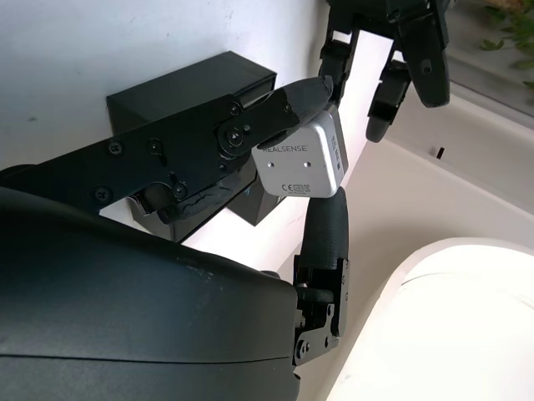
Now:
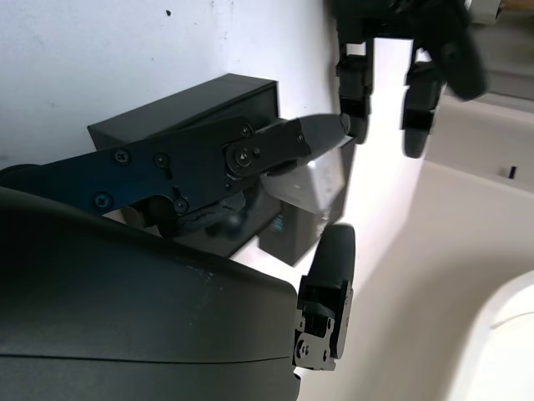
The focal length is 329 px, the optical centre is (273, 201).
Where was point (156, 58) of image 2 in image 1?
[171, 33]
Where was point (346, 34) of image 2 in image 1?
[336, 22]
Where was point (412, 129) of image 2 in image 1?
[377, 118]
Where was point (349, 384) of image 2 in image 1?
hidden
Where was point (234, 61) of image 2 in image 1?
[233, 38]
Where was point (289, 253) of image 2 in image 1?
[253, 214]
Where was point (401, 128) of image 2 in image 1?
[368, 115]
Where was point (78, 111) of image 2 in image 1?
[98, 80]
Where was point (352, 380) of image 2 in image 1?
hidden
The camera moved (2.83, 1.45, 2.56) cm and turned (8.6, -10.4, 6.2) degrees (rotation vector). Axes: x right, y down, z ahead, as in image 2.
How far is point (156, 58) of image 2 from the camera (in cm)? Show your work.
Match in image 1: (171, 33)
Lens distortion: small
Corrected for the turn = (171, 33) rotated by (-8.6, 10.4, -6.2) degrees = (224, 104)
Shift in x = 224 − 156 = 68 px
Pixels from centre = 224 − 273 = -49 px
Depth = (focal length × move right − pixels from centre × move ahead) ÷ shift = (329 × 2.83 − (-49) × 2.56) ÷ 68 = (931.07 − (-125.44)) ÷ 68 = 1056.51 ÷ 68 = 15.5 cm
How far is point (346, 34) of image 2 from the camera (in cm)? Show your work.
Match in image 1: (336, 22)
Lens distortion: small
Corrected for the turn = (336, 22) rotated by (-8.6, 10.4, -6.2) degrees = (377, 67)
Shift in y = 67 − 34 = 33 px
Pixels from centre = 67 − 201 = -134 px
Depth = (focal length × move down − pixels from centre × move ahead) ÷ shift = (329 × 1.45 − (-134) × 2.56) ÷ 33 = (477.05 − (-343.04)) ÷ 33 = 820.09 ÷ 33 = 24.9 cm
